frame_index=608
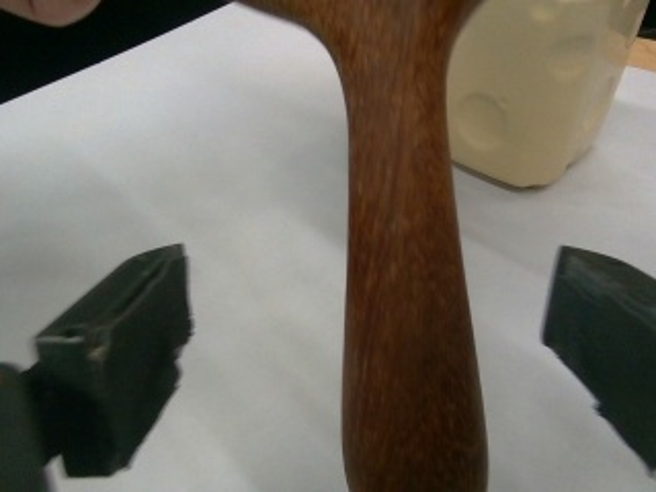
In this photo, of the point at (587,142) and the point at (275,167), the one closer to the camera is the point at (587,142).
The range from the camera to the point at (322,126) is 33.6 centimeters.
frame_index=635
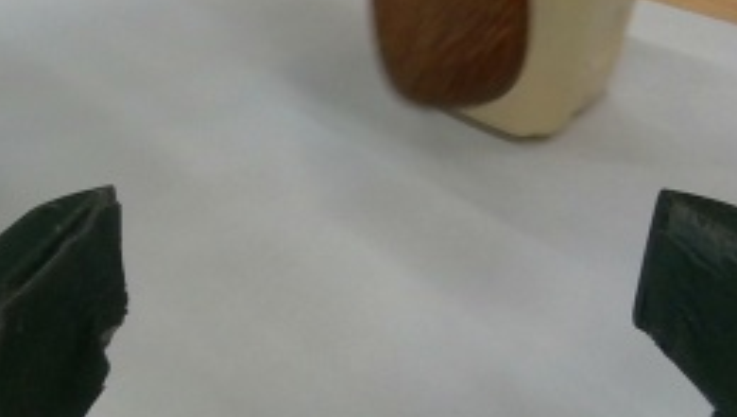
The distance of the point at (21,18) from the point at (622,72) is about 38.9 centimeters.
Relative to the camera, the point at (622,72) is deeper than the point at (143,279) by 9.9 centimeters.
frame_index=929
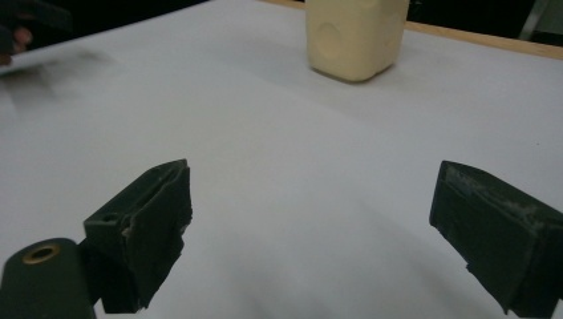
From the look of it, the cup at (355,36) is 26.1 centimeters from the camera.
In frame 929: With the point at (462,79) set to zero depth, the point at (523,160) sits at -9.0 centimeters.
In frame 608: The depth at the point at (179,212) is 28.9 centimeters.
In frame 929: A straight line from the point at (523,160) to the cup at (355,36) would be 16.3 centimeters long.
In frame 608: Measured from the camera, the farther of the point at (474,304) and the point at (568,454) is the point at (474,304).
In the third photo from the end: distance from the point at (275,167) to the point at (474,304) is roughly 16.5 centimeters
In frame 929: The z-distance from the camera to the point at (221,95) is 30.5 centimeters.
